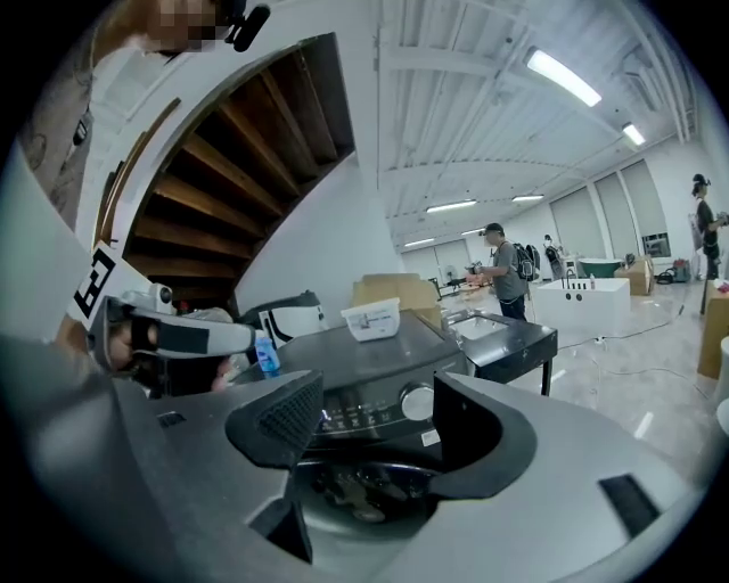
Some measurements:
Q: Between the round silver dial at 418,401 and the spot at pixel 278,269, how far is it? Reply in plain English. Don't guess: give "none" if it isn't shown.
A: About 1.82 meters.
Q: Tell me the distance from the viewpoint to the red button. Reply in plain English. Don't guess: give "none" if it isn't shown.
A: none
